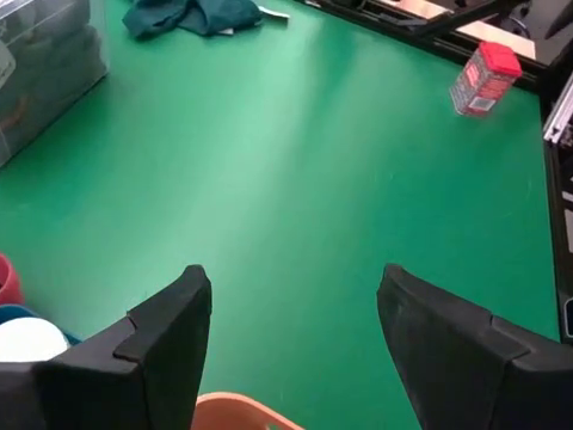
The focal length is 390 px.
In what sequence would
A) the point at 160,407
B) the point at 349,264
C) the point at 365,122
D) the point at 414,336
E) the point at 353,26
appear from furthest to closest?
the point at 353,26, the point at 365,122, the point at 349,264, the point at 414,336, the point at 160,407

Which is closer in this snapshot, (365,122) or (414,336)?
(414,336)

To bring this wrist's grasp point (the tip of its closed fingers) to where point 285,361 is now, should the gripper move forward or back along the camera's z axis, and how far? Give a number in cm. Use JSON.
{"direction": "forward", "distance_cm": 21.7}

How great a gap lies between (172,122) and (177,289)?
1.318ft

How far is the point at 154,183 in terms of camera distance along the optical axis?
0.396 meters

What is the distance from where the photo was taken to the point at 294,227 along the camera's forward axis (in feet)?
1.333

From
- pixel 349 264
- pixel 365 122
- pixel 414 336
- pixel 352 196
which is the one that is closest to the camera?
pixel 414 336

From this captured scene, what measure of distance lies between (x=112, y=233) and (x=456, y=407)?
1.123 feet

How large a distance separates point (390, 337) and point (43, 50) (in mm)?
403

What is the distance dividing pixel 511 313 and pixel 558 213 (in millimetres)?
183

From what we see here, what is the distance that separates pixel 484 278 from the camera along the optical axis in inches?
16.82

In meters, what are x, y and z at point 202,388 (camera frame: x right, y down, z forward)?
(-0.067, 0.137, 0.298)

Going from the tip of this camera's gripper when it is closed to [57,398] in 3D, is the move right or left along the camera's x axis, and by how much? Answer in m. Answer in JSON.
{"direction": "left", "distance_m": 0.025}

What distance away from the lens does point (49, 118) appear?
0.401m

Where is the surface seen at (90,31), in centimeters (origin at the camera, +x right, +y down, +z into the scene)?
(-21.2, -19.8, 40.1)

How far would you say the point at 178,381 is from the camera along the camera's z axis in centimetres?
7.3

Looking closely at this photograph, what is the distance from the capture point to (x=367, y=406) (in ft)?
1.055

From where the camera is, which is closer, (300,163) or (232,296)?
(232,296)

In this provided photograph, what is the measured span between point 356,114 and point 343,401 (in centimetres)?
36.7

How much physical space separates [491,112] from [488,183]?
0.160 m

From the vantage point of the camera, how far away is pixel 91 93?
446mm

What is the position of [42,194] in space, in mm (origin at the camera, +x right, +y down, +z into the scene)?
(-238, -20, 358)

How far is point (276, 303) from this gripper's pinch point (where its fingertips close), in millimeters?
252

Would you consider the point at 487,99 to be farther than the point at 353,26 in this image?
No

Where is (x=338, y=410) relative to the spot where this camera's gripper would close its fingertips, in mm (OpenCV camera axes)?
(40, 138, 205)

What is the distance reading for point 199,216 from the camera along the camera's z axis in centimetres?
38.6

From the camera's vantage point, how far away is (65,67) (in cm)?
38.8
